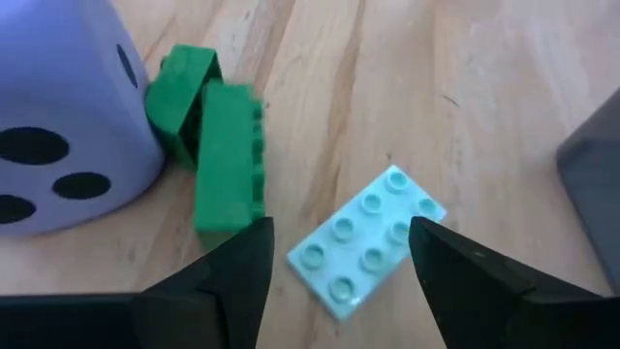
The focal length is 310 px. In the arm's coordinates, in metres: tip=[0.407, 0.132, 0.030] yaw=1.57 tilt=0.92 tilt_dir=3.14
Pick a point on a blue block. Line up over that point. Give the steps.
Blue block: pixel (343, 260)
Where the gripper would land: (336, 249)
Offset right in the picture ≈ 0.003 m
Offset up in the picture ≈ -0.004 m
Picture right, in the arm's axes = (cos(yaw), sin(yaw)) = (cos(1.57), sin(1.57)) = (0.001, 1.000)
Picture up, in the arm's axes = (-sin(yaw), cos(yaw)) = (-1.000, 0.001)
Move = offset right × picture right + offset up × picture up = 0.003 × (0.001, 1.000) + (-0.004) × (-1.000, 0.001) = (0.004, 0.003) m
New position = tip + move = (0.407, 0.132) + (0.004, 0.003) = (0.411, 0.135) m
Distance to move = √(0.004² + 0.003²) = 0.005 m
Lined up already (within 0.02 m)? 0.005 < 0.02, so yes
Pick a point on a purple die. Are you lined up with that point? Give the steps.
Purple die: pixel (82, 156)
Where the gripper would land: (336, 249)
Offset right in the picture ≈ -0.085 m
Offset up in the picture ≈ 0.016 m
Picture right, in the arm's axes = (cos(yaw), sin(yaw)) = (cos(1.57), sin(1.57)) = (0.001, 1.000)
Picture up, in the arm's axes = (-sin(yaw), cos(yaw)) = (-1.000, 0.001)
Move = offset right × picture right + offset up × picture up = -0.085 × (0.001, 1.000) + 0.016 × (-1.000, 0.001) = (-0.016, -0.085) m
New position = tip + move = (0.407, 0.132) + (-0.016, -0.085) = (0.391, 0.047) m
Distance to move = √((-0.016)² + (-0.085)²) = 0.086 m
Lined up (within 0.02 m)? 0.086 ≥ 0.02, so no
